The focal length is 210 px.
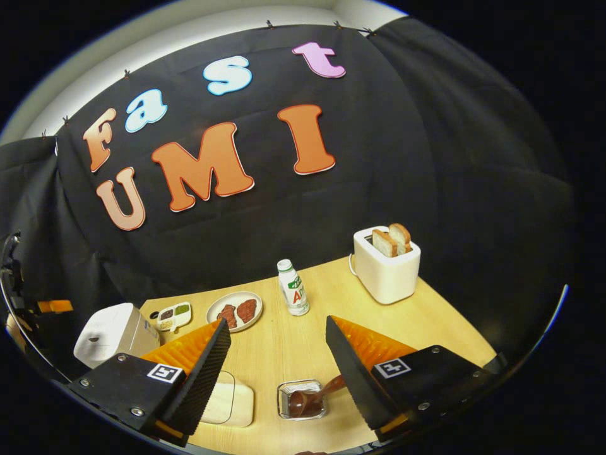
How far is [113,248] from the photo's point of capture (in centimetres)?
75.3

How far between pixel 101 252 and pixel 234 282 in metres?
0.846

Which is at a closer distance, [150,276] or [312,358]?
[312,358]

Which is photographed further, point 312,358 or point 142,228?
point 142,228

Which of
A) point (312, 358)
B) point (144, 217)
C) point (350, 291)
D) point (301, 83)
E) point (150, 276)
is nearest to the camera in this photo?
point (312, 358)

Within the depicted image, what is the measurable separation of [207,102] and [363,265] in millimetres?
877

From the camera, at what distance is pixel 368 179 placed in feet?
2.770

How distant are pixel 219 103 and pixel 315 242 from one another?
2.601 feet

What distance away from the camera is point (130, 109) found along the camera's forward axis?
1.697 ft

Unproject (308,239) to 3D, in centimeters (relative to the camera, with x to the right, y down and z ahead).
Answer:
(2.7, 5.8, 89.0)

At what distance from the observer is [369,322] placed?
1.386ft

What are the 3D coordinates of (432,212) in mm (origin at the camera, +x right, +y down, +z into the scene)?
(689, -89, 908)

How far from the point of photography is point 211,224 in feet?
2.586

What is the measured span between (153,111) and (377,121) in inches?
38.81

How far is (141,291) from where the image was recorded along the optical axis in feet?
2.900

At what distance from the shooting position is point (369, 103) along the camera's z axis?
2.342 ft

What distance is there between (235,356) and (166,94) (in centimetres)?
112.0

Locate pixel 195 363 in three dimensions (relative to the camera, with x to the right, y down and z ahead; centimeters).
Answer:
(-5.2, 8.1, 7.1)

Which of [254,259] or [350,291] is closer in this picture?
[350,291]

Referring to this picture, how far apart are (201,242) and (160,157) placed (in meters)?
0.470

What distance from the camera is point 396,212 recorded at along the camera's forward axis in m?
0.891

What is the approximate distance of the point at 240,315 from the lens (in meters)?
0.550

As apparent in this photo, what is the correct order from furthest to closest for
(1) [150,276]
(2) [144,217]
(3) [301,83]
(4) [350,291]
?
(1) [150,276] → (2) [144,217] → (3) [301,83] → (4) [350,291]
